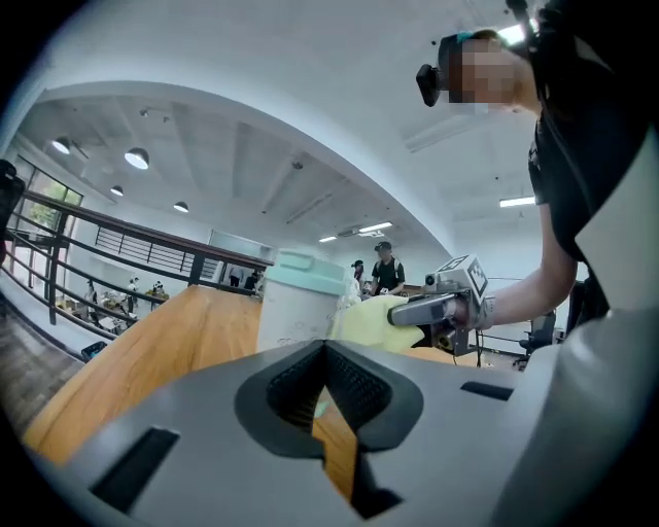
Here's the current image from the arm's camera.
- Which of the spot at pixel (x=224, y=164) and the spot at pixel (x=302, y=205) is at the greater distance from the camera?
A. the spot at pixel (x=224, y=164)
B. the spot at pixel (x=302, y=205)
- B
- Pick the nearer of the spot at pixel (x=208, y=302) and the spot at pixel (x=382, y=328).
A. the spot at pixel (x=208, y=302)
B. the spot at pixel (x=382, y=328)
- B
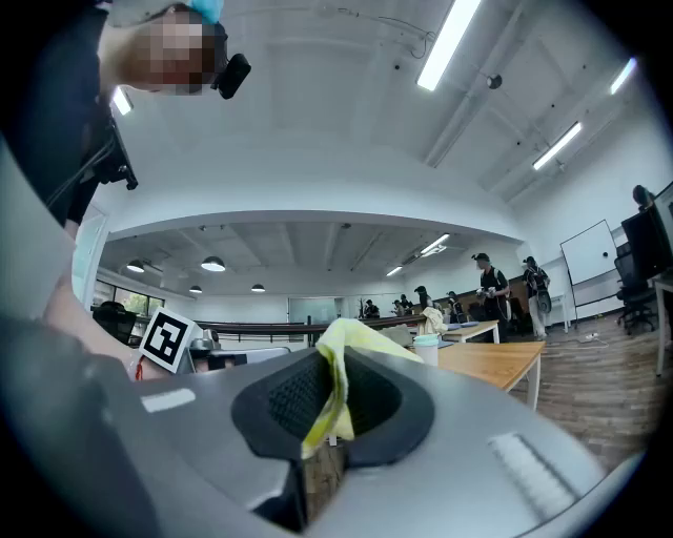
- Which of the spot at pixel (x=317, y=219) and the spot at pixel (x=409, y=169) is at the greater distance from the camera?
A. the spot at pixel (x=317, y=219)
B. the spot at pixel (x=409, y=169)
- B
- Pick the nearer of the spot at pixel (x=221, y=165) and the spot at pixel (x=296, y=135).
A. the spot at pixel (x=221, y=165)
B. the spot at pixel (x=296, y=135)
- A
